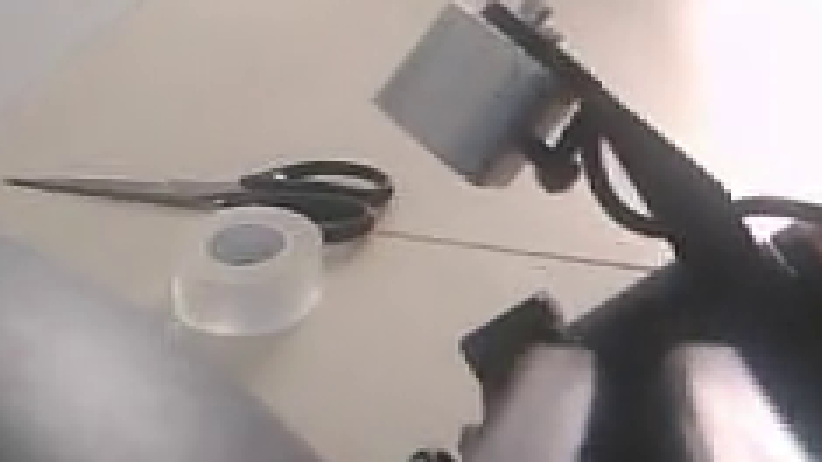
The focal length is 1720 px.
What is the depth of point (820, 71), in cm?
103.8
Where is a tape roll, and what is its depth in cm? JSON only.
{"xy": [250, 274], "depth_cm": 76.0}
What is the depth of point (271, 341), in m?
0.763
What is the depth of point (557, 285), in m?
0.812
